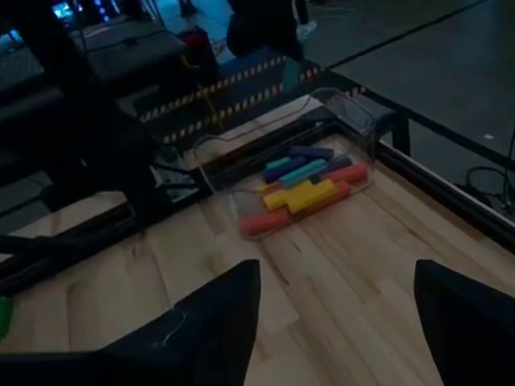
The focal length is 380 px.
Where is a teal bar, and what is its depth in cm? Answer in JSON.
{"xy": [299, 174], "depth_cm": 59.8}
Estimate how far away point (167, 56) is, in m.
0.870
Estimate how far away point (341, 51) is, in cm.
324.1
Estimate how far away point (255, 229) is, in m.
0.565
